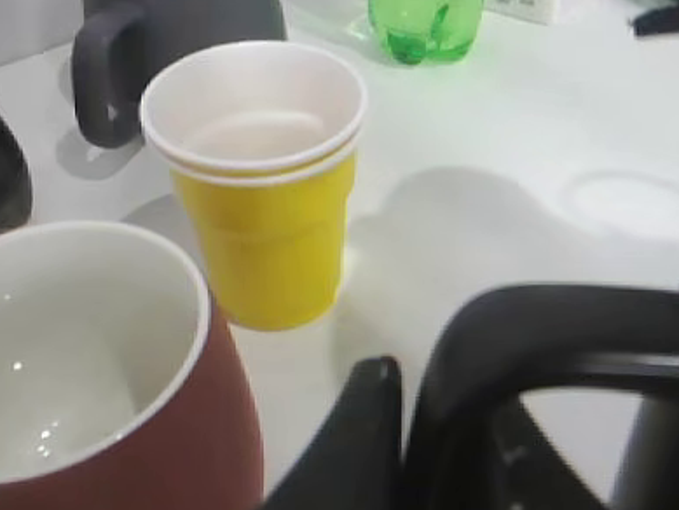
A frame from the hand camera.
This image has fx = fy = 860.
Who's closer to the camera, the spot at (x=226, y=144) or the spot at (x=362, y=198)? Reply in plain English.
I'd say the spot at (x=226, y=144).

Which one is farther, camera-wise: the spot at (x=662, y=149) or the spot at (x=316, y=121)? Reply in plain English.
Farther: the spot at (x=662, y=149)

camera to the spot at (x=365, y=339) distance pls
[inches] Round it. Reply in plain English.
Roughly 12 inches.

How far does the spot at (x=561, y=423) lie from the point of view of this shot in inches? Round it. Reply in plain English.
Estimated at 11 inches.

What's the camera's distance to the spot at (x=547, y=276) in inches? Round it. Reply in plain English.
Depth: 13 inches.

